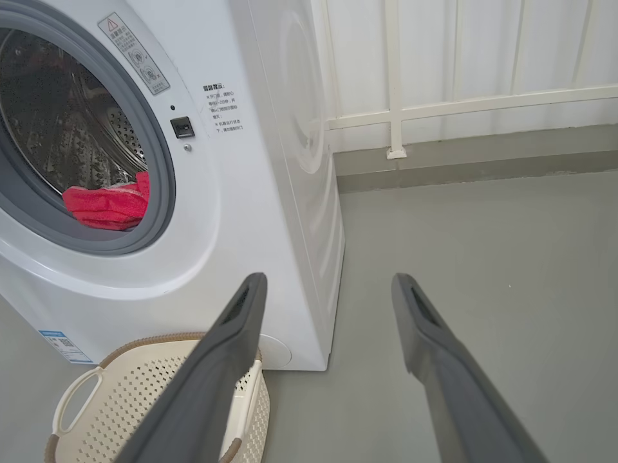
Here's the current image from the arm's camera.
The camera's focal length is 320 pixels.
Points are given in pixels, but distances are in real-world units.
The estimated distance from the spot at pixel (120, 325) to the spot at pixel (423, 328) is 65.3 cm.
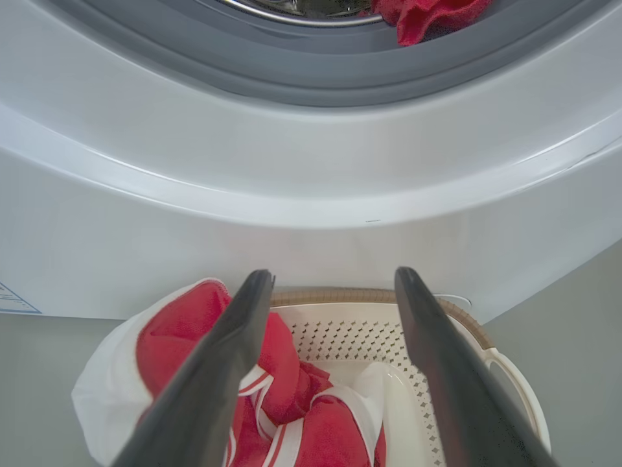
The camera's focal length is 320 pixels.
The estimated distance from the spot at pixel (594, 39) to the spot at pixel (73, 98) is 26.7 cm.
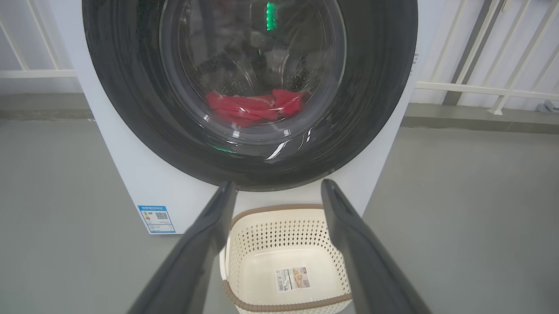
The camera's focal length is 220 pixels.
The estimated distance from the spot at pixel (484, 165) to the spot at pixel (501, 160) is 15.7 cm.
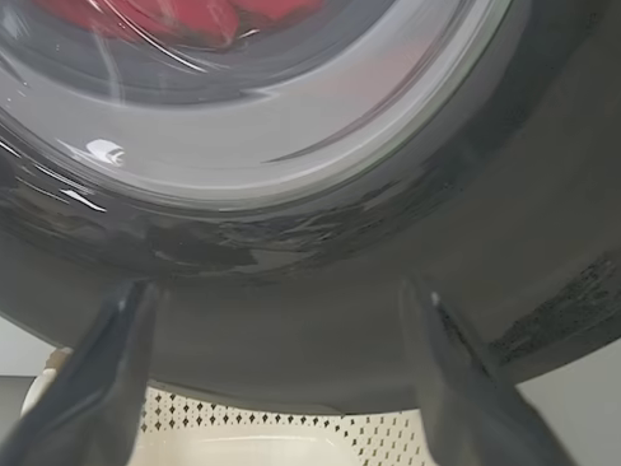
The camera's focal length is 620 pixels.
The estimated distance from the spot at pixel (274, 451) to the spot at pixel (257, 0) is 40.1 cm.
